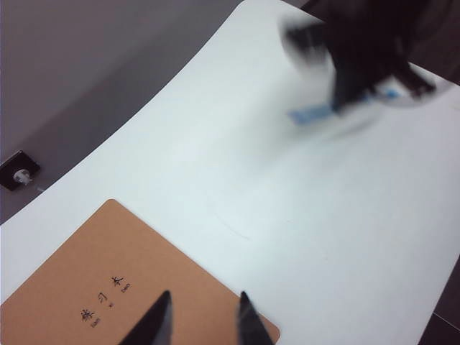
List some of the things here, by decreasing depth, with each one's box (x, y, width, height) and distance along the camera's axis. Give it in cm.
black wall socket: [0, 151, 40, 39], 78.6 cm
brown notebook: [1, 200, 238, 145], 35.7 cm

